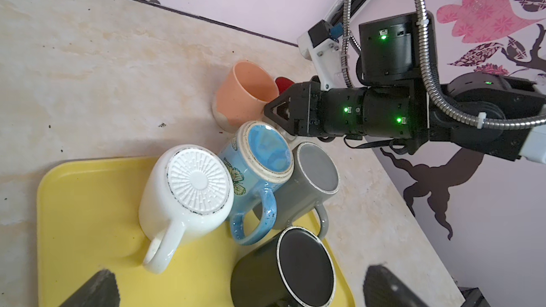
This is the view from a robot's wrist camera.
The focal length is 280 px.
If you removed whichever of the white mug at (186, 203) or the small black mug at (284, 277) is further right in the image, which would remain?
the white mug

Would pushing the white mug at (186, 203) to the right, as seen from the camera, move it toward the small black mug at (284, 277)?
yes

